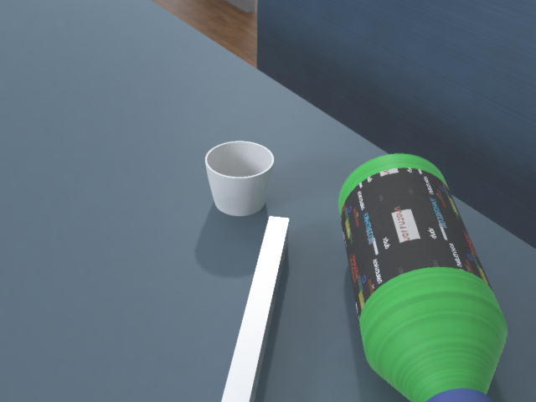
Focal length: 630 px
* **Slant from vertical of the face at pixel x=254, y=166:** 9°
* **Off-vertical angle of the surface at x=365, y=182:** 49°
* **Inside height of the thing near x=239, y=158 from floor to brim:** 27 millimetres
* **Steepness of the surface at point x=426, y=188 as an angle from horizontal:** 15°
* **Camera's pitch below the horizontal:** 36°
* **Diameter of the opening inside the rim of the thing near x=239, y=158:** 43 millimetres
